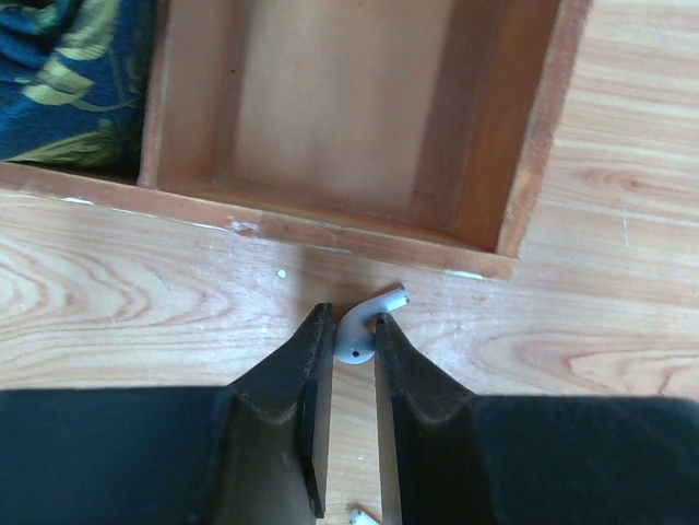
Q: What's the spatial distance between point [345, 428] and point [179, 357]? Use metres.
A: They're about 0.07 m apart.
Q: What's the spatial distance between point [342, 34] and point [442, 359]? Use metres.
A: They're about 0.12 m apart.
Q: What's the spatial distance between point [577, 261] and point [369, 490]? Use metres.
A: They're about 0.12 m apart.
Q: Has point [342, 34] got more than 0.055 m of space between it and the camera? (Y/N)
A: Y
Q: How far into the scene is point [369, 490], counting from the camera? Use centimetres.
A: The camera is 17 cm from point [369, 490].
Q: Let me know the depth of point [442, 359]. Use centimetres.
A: Depth: 16 cm.
